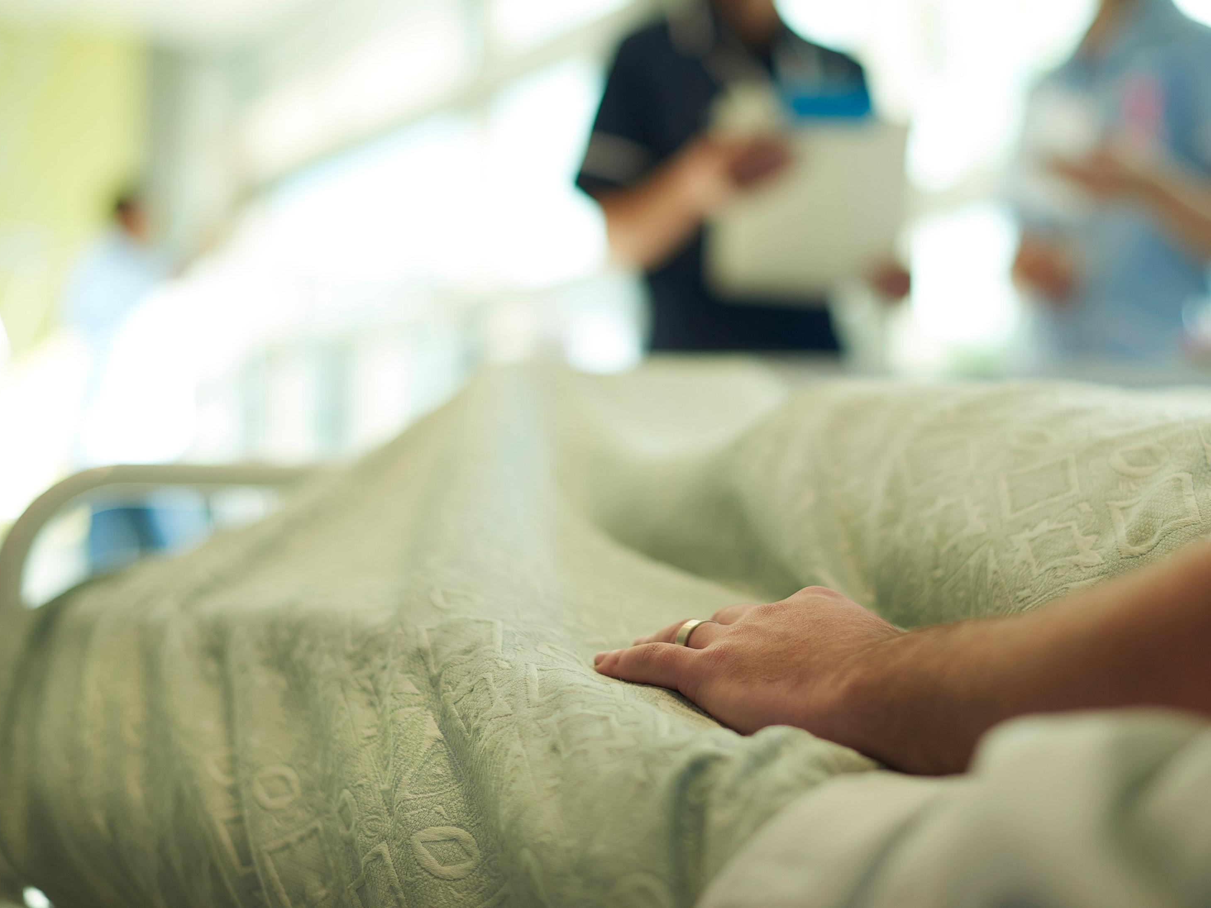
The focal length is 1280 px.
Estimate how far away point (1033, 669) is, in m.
0.71
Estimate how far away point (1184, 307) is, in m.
1.99
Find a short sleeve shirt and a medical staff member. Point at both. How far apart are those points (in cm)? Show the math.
Short sleeve shirt: at (663, 127), depth ≈ 190.0 cm
Medical staff member: at (98, 334), depth ≈ 388.1 cm
Difference in the image plane ≈ 178.3 cm
Depth difference = 388.1 − 190.0 = 198.1 cm
Straight-line distance = √(difference in the image plane² + depth difference²) = √(178.3² + 198.1²) = 266.5 cm
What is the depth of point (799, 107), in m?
1.68
